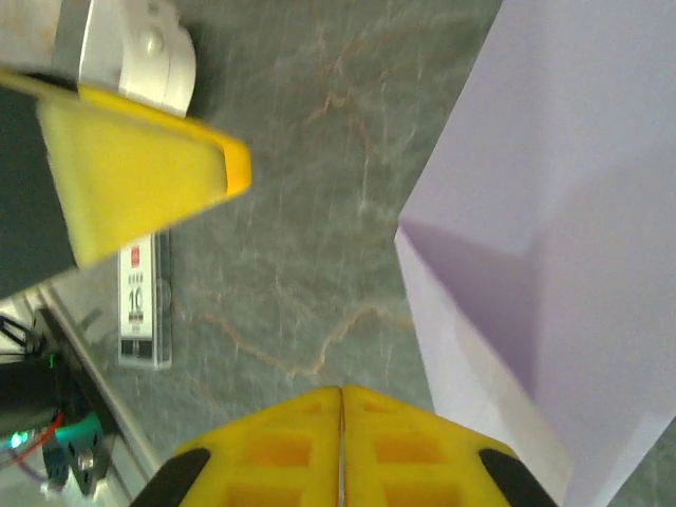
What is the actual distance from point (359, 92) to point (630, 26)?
9.5 centimetres

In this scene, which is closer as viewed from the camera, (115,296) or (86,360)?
(115,296)

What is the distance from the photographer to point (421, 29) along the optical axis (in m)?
0.158

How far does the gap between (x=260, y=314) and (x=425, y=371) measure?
0.094 m

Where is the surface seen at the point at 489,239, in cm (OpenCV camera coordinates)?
(4.9, -0.4, 13.8)

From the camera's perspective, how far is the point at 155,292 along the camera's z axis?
0.859 feet

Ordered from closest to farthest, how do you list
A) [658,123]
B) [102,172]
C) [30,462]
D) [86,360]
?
[102,172], [658,123], [86,360], [30,462]

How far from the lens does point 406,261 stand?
0.517 feet

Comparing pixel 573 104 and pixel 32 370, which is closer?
pixel 573 104

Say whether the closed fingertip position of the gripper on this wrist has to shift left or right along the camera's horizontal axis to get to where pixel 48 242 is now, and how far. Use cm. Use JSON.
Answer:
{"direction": "left", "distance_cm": 6.3}

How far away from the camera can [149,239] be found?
0.884 feet

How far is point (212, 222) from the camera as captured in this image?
0.241m

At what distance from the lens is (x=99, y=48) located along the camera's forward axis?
0.847ft

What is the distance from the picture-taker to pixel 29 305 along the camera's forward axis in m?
0.454

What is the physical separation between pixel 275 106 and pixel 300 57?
0.027m

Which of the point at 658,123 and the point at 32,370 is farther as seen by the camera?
the point at 32,370

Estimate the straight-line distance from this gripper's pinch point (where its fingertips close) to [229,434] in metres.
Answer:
0.032

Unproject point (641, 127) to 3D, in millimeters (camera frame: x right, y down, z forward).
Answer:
(82, -34, 112)

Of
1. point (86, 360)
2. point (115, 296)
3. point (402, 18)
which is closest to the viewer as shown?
point (402, 18)

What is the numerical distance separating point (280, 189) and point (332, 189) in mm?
34

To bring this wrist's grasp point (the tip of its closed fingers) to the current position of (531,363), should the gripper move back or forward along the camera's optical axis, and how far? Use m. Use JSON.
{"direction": "forward", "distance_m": 0.034}

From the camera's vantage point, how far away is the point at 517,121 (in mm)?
134

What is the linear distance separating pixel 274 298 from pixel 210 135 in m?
0.090

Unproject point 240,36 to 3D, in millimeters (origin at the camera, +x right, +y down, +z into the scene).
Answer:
(-58, -122, 233)

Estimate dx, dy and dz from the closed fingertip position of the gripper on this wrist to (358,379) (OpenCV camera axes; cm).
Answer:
(0.6, 1.8, 7.6)

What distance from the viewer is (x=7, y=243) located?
0.085 m

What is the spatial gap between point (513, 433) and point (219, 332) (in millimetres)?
161
